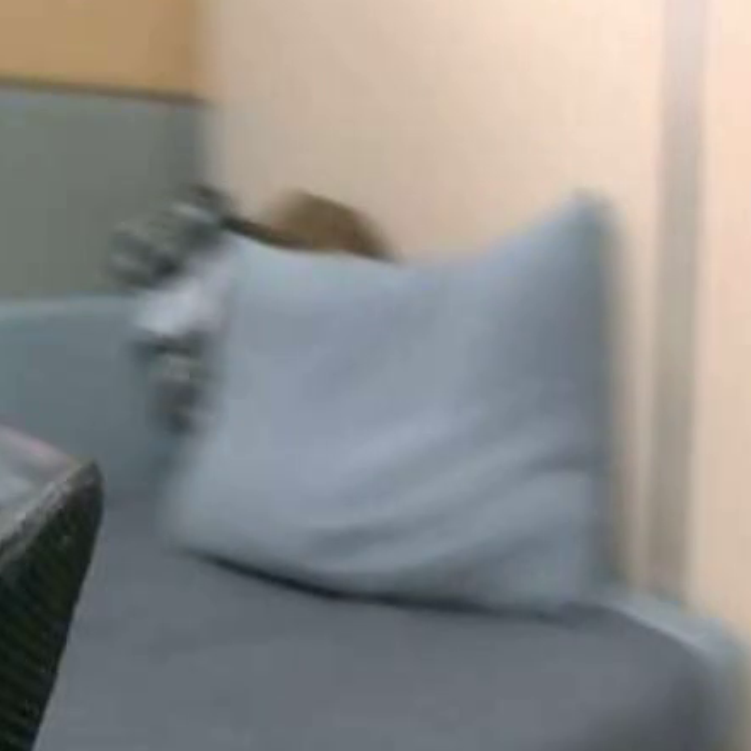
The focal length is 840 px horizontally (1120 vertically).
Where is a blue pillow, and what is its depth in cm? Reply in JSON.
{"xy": [403, 439], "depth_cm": 108.2}
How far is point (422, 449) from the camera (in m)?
1.07
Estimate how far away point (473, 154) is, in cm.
123.9
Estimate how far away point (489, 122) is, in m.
1.21
